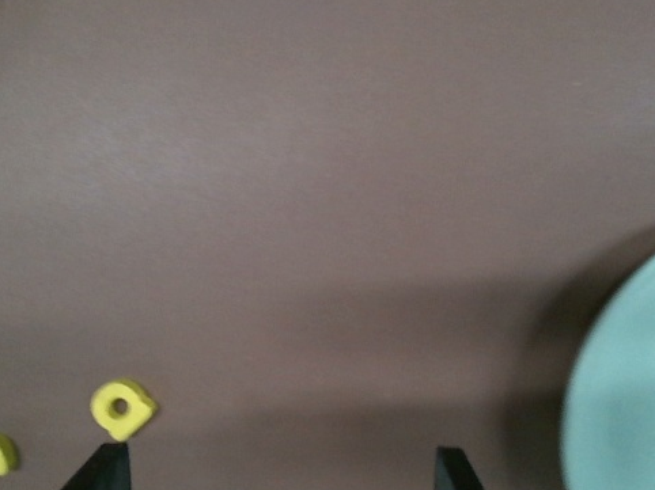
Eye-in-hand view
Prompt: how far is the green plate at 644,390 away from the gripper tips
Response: 17.3 centimeters

